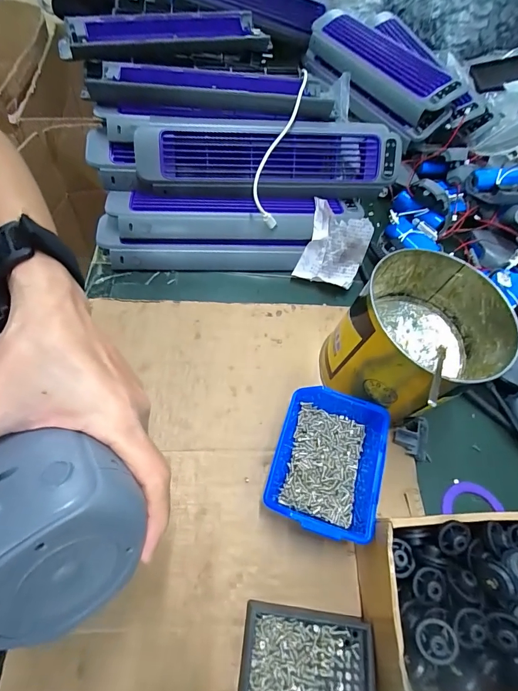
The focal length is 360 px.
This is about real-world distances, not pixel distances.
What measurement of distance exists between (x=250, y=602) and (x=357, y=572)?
0.293ft

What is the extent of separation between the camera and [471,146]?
20.27 inches

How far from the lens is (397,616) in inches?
9.61

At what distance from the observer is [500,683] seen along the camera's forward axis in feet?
0.793

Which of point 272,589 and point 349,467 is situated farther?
point 349,467

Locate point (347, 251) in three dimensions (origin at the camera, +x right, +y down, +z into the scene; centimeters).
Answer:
(10.2, -10.9, 41.8)

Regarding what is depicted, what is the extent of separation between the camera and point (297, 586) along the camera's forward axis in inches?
11.88

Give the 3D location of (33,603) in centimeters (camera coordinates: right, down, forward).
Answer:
(-9.8, 11.1, 16.1)

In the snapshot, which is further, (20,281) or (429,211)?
(429,211)

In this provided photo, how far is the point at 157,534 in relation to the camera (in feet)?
0.636

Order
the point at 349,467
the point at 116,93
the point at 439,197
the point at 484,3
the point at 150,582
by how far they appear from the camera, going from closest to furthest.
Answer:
the point at 150,582 < the point at 349,467 < the point at 116,93 < the point at 439,197 < the point at 484,3

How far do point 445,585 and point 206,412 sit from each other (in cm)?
22.1

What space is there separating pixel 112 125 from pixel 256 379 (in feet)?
1.033

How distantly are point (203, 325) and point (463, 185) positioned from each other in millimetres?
402

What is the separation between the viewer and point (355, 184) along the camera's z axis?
1.373 feet

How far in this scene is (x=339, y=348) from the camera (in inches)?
13.54

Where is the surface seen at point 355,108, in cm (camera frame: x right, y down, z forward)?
(14.5, -35.9, 53.7)

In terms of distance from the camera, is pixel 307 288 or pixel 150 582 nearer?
pixel 150 582

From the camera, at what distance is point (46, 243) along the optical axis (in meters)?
0.208

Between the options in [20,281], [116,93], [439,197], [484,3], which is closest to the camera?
[20,281]

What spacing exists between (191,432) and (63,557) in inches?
7.14

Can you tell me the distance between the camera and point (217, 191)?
403mm

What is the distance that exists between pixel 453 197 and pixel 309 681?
1.743 ft
